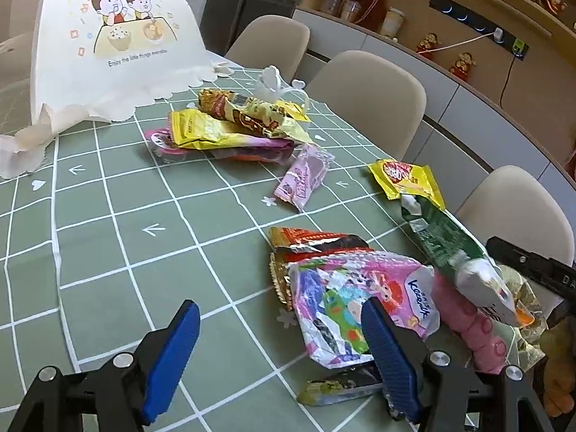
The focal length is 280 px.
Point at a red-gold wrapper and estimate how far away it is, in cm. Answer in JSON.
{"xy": [309, 240], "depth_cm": 18.8}
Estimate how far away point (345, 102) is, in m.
0.867
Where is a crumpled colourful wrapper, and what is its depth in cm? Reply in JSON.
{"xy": [346, 300], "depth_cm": 15.6}
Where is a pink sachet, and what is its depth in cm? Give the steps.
Pixel: (305, 174)
Endpoints: (291, 166), (319, 185)
Size in the image = √((319 - 291)² + (185 - 166)²) = 34 px
Physical size ≈ 3.3 cm
Depth = focal length · physical size / size in the image = 280 · 3.3 / 34 = 27.2 cm
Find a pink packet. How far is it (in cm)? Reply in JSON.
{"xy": [470, 332], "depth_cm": 18.4}
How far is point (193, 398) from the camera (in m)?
0.120
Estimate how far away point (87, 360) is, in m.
0.111
